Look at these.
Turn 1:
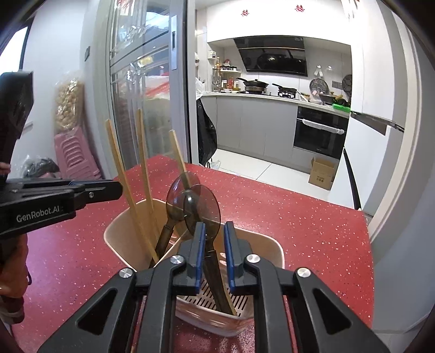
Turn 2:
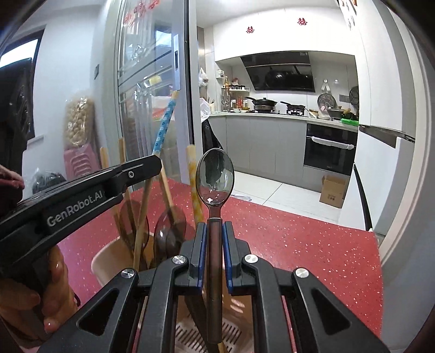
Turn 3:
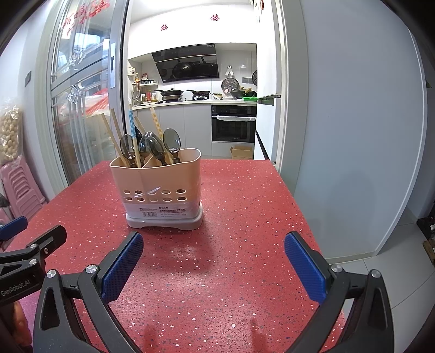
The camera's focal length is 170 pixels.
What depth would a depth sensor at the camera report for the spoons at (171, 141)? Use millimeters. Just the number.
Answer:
297
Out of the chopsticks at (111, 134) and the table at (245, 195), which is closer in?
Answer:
chopsticks
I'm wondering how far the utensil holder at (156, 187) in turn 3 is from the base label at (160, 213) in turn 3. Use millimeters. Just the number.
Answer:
51
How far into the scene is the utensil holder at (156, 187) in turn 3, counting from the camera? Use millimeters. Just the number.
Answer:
254
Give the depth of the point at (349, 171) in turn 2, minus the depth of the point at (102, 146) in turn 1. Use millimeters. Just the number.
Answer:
281
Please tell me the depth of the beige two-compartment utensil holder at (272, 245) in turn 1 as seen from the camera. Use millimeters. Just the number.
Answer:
126
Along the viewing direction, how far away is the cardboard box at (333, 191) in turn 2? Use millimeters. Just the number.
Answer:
1278
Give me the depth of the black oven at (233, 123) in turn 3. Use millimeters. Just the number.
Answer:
1868
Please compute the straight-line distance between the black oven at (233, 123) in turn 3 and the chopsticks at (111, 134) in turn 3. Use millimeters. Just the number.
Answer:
1774
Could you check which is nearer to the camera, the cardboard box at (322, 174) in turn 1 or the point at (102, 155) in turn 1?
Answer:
point at (102, 155) in turn 1
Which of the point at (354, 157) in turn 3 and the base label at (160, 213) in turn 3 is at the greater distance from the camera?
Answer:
point at (354, 157) in turn 3
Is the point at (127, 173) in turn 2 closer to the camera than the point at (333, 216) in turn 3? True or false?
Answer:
true
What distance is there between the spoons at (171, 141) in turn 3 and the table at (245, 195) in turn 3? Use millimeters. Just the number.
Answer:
214
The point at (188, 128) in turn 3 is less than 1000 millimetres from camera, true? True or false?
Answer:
false
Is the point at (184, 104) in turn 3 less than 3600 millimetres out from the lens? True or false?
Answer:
true
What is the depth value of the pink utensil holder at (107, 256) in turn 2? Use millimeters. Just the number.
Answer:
134
